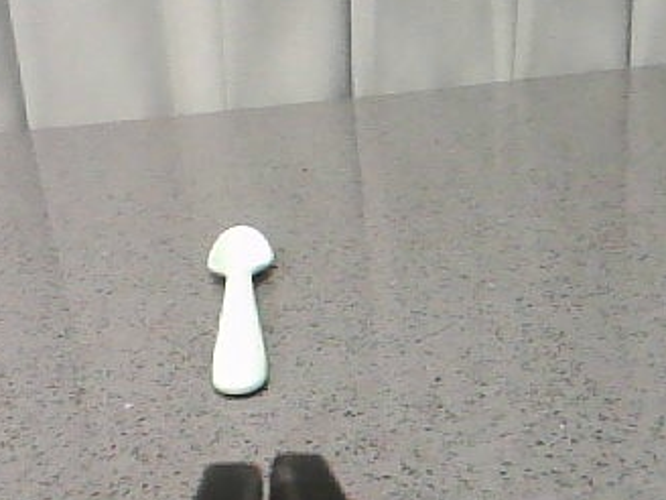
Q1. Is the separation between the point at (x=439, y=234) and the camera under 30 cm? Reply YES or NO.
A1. NO

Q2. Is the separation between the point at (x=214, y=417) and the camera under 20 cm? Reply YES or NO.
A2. NO

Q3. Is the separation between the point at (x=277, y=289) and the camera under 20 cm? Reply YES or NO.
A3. NO

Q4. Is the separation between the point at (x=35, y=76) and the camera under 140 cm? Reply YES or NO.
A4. YES

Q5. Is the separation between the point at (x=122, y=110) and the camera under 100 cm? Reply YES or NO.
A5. YES

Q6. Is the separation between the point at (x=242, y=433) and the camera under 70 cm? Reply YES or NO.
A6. YES

